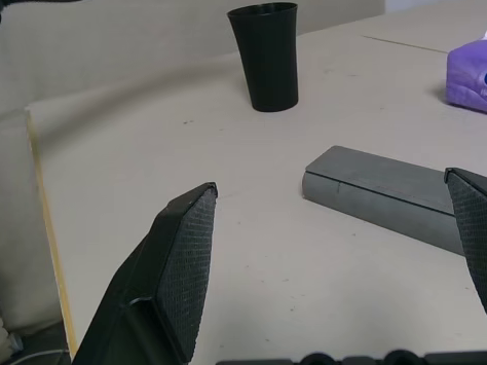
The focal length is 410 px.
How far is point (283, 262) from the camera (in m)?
0.280
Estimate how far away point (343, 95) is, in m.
0.536
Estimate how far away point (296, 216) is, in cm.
32.3
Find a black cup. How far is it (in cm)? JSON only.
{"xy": [263, 28], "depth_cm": 45.7}
